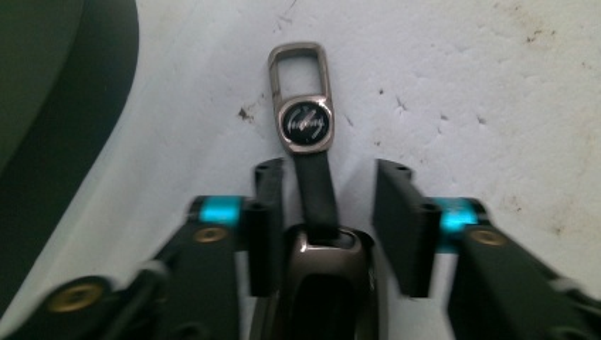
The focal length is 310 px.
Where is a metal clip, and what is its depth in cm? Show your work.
Pixel: (304, 112)
Edge pixels: (274, 102), (329, 94)
Size in pixels = √((329 - 274)² + (102 - 94)²) = 56 px
Actual size ≈ 2.0 cm
Depth = focal length × actual size / size in pixels = 310 × 2.0 / 56 = 11.1 cm
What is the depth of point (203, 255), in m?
0.059
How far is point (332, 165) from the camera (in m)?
0.113
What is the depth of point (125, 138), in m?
0.114
